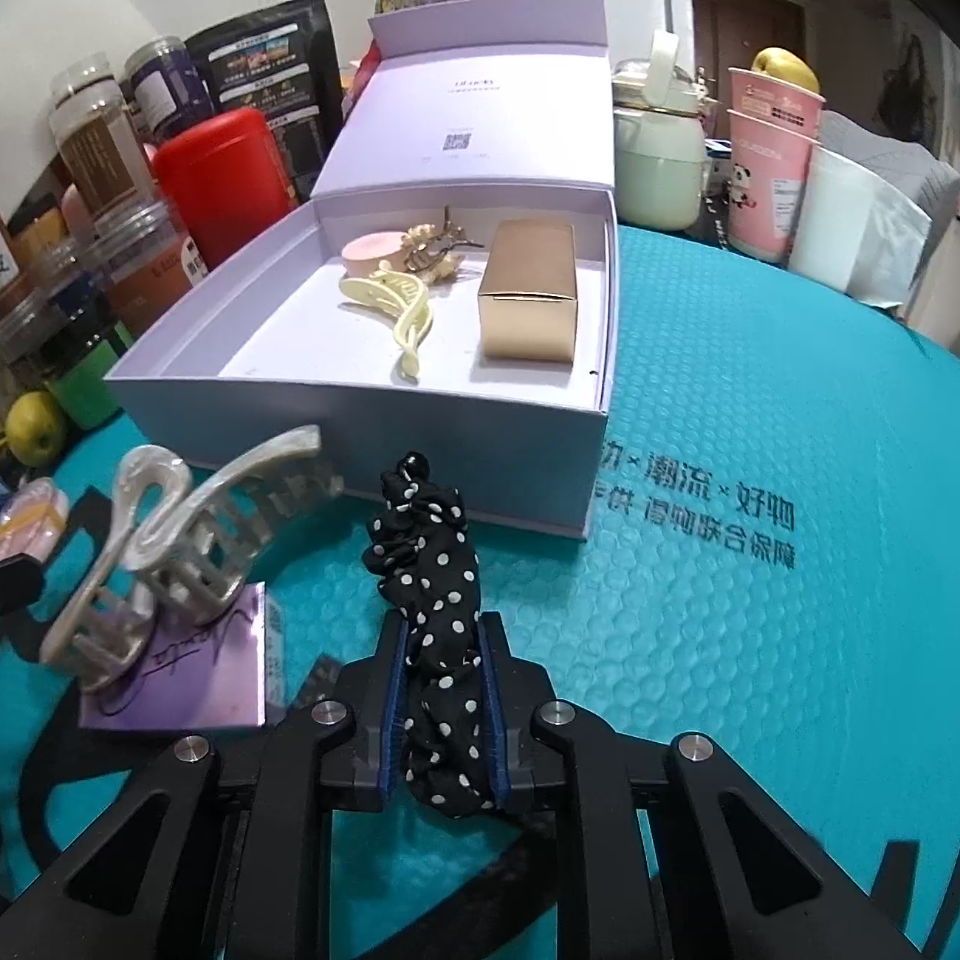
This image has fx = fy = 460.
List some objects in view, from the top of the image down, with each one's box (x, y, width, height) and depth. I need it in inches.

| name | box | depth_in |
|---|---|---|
| red plastic container | [153, 107, 144, 163] | 9.4 |
| brown cardboard box | [478, 219, 99, 144] | 7.1 |
| cream hair clip | [339, 261, 94, 119] | 9.1 |
| purple box | [80, 583, 205, 150] | 4.9 |

